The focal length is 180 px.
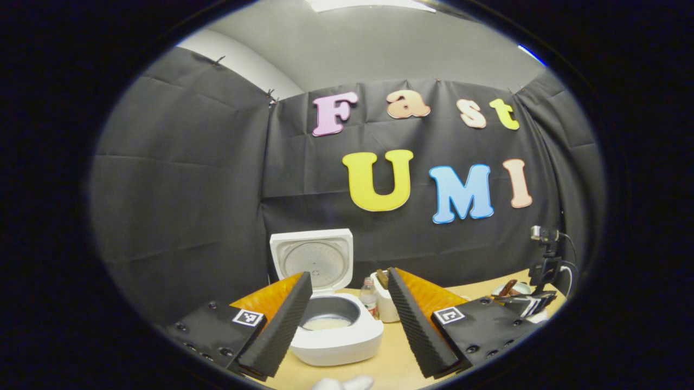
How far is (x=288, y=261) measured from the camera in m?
0.492

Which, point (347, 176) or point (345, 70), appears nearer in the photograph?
point (347, 176)

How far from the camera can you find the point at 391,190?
2.791ft

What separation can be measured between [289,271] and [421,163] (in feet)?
2.656

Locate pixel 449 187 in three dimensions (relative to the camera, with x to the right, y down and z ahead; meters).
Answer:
(0.513, -0.056, 0.768)

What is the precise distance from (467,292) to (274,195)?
1237mm

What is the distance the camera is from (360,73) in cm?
211.2

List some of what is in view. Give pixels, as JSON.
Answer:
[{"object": "rice cooker", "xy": [336, 330]}]

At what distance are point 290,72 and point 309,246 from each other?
317.0 cm

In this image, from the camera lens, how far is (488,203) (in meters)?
0.694

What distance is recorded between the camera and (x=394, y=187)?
0.847 metres

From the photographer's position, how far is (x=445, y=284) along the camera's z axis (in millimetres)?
736

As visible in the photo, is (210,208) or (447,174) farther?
(447,174)

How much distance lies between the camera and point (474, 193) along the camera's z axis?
2.375 feet

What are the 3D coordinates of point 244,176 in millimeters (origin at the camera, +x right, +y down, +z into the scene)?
(-606, -134, 884)

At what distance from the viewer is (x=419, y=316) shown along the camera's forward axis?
0.229 feet

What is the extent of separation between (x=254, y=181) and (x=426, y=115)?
1132 millimetres

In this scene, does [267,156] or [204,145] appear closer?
[204,145]
